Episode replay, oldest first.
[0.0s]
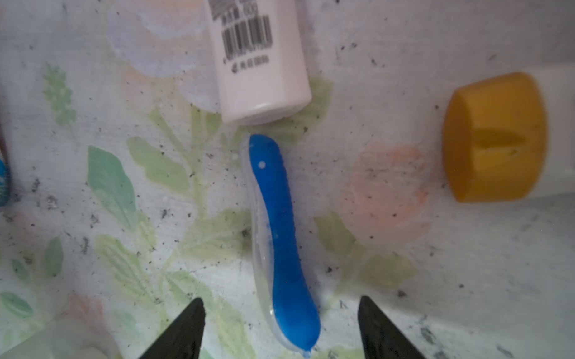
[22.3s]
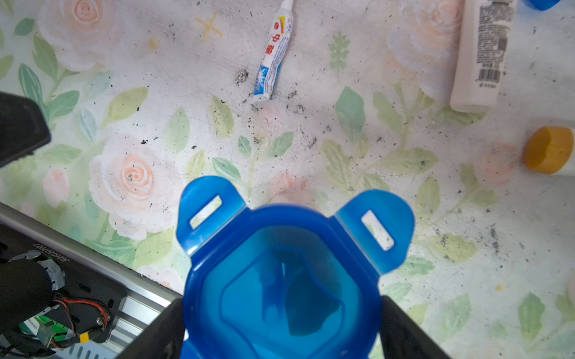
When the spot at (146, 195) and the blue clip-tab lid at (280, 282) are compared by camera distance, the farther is the spot at (146, 195).
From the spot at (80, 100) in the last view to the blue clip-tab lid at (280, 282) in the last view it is 0.29 m.
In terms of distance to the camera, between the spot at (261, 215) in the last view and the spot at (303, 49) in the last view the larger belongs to the spot at (303, 49) in the last view.
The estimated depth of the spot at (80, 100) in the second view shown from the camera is 0.23 m.
